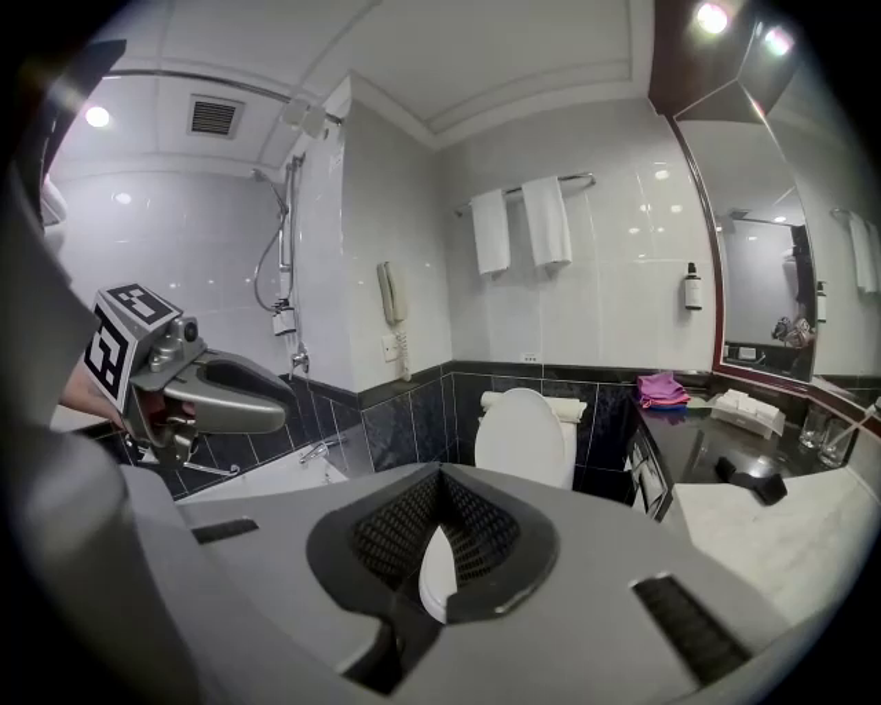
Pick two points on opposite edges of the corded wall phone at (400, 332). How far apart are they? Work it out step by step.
Real size ≈ 41.7 cm
Edges: (388, 262), (408, 379)
Size in pixels = √((408 - 388)² + (379 - 262)²) = 119 px
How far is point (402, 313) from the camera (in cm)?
70.9
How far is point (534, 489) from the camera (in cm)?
7.1
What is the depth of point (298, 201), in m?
0.733
